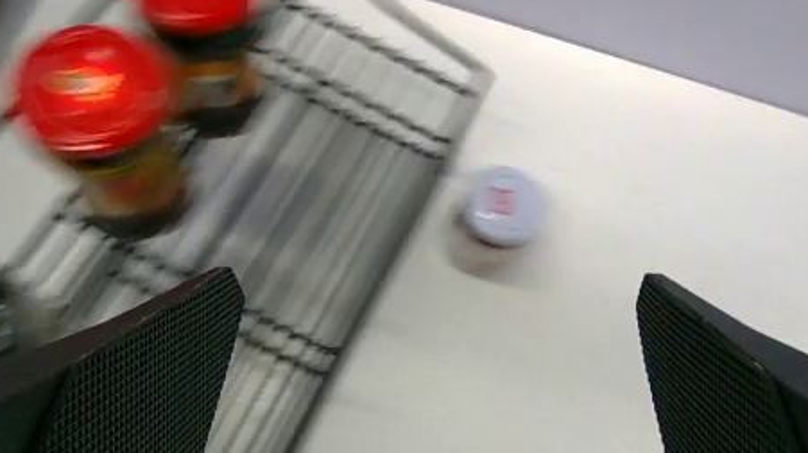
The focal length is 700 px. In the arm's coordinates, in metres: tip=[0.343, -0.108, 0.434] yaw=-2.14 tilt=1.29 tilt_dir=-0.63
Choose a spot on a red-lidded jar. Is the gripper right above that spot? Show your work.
Red-lidded jar: pixel (97, 88)
Going straight down, the gripper lands at: (328, 437)
Offset right in the picture ≈ -0.123 m
Offset up in the picture ≈ 0.117 m
Picture right, in the arm's axes = (cos(yaw), sin(yaw)) = (cos(-2.14), sin(-2.14)) = (-0.539, -0.842)
Picture up, in the arm's axes = (-sin(yaw), cos(yaw)) = (0.842, -0.539)
Move = offset right × picture right + offset up × picture up = -0.123 × (-0.539, -0.842) + 0.117 × (0.842, -0.539) = (0.165, 0.041) m
Goal = tip + move = (0.343, -0.108) + (0.165, 0.041) = (0.508, -0.067) m
Length of the move = √(0.165² + 0.041²) = 0.170 m
Lined up (within 0.02 m)? 0.170 ≥ 0.02, so no
